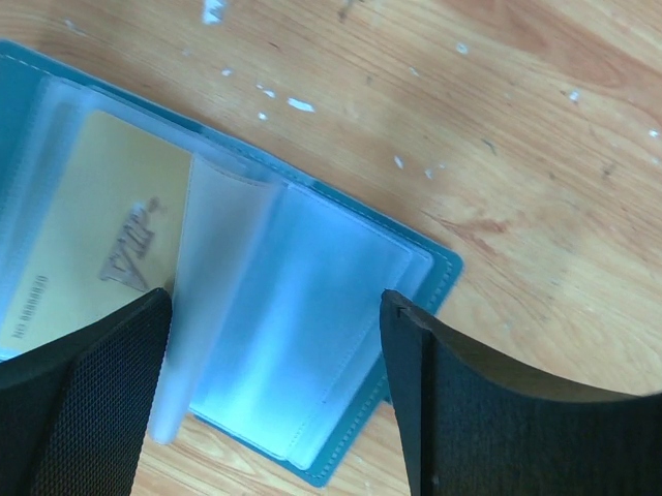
- Euclidean the point at <472, 323>–the point at <121, 172> (m): 0.13
- sensor-to-point at <121, 172> distance (m): 0.13
- the point at <472, 323> or the point at <253, 228> in front: point at <253, 228>
